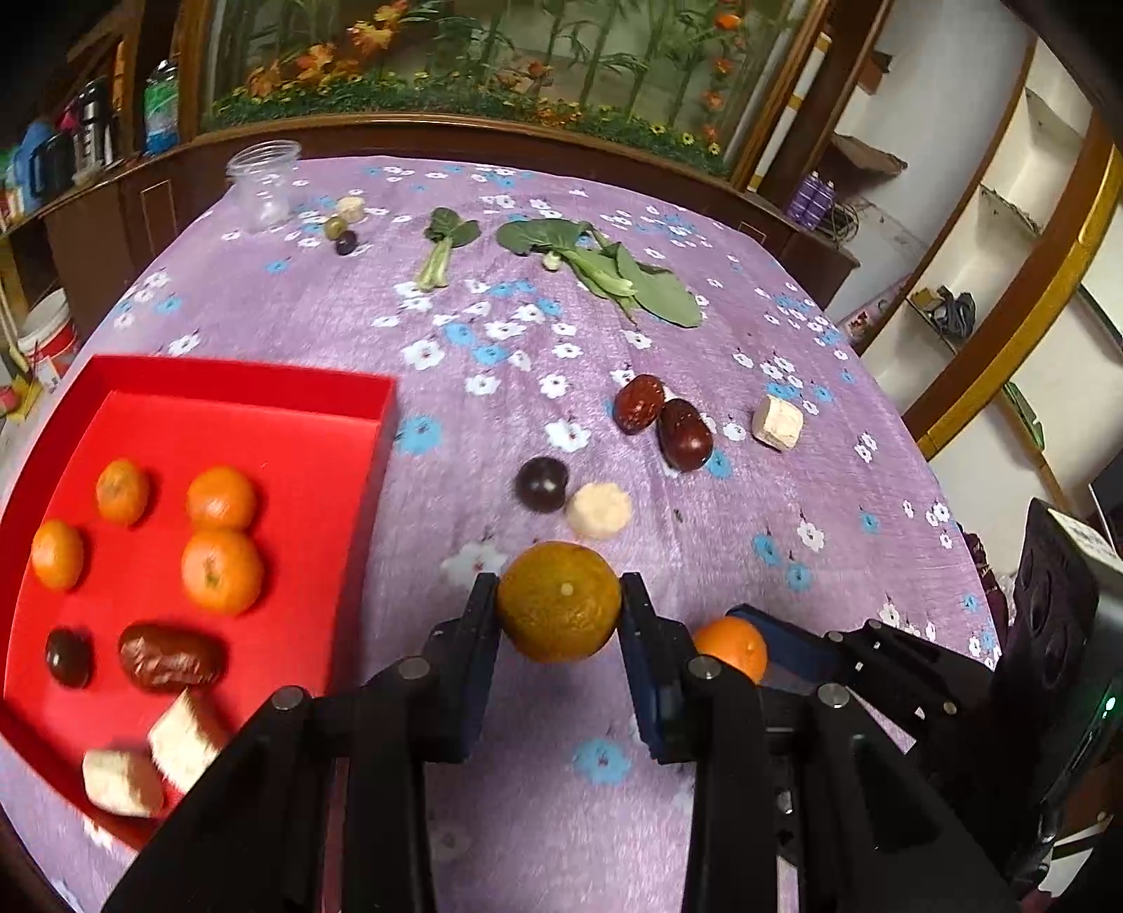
If a tracker's offset is estimated x minus true x (rightward positive), and it put the estimate on the tangerine at [224, 572] when the truth was the dark round fruit at [544, 477], is the offset positive or negative? -> negative
To slide the tangerine at [224, 572] until it touches the dark round fruit at [544, 477], which way, right or left, must the tangerine at [224, 572] be pushed as seen in the image? -> right
If you faced the camera, which of your ears, right or left, would be nearer to the red tray at [309, 435]? -> right
